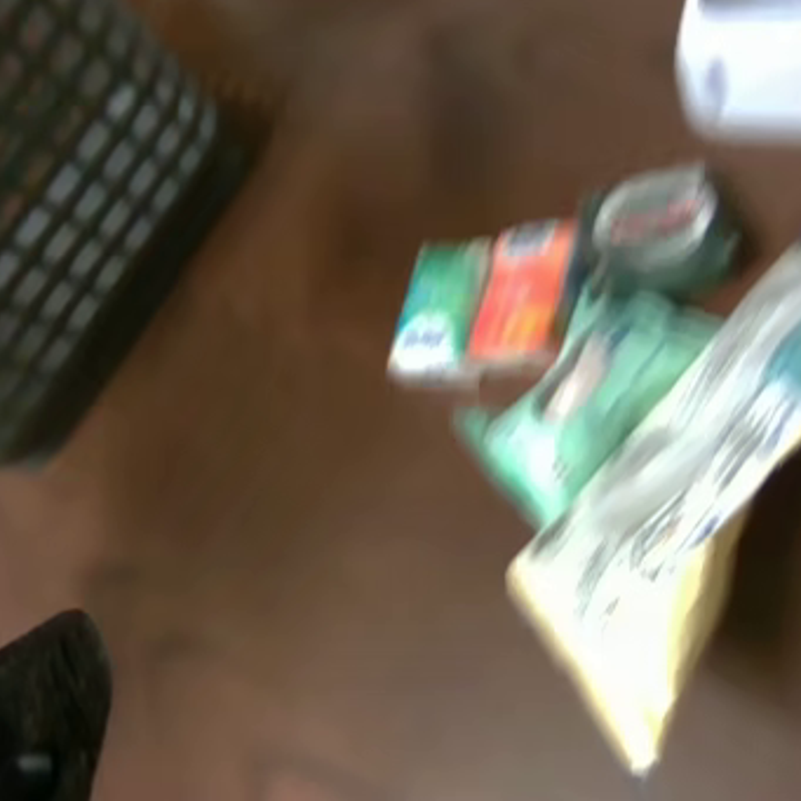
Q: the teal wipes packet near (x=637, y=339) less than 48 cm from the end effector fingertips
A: yes
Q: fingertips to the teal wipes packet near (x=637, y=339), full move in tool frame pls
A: right: 7.5 cm, down: 6.0 cm, forward: 25.6 cm
